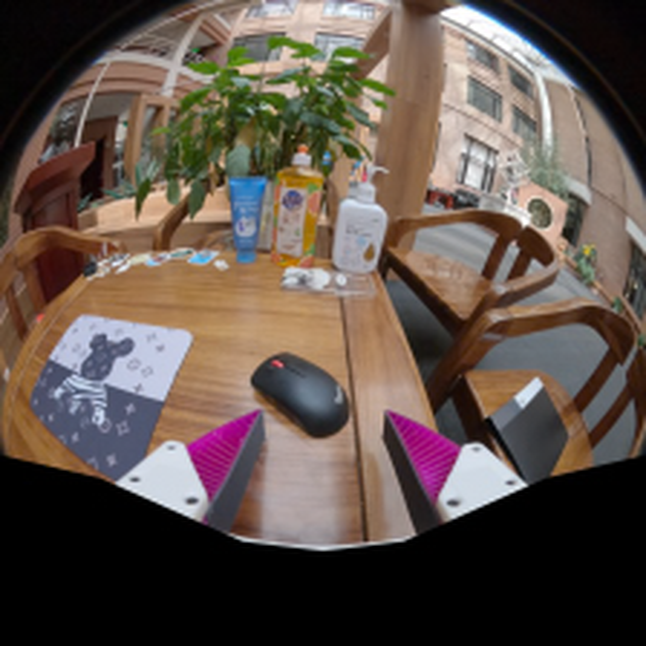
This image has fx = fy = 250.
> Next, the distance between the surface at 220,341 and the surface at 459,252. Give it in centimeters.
309.7 cm
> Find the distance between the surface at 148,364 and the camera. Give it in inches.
That's 9.1 in.
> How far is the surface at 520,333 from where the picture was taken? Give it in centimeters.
I'd estimate 47.4 cm.
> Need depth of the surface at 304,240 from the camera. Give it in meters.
The camera is 0.421 m from the surface at 304,240.
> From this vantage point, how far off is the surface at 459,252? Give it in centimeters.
Depth: 266.2 cm.
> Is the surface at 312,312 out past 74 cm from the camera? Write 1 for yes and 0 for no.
0
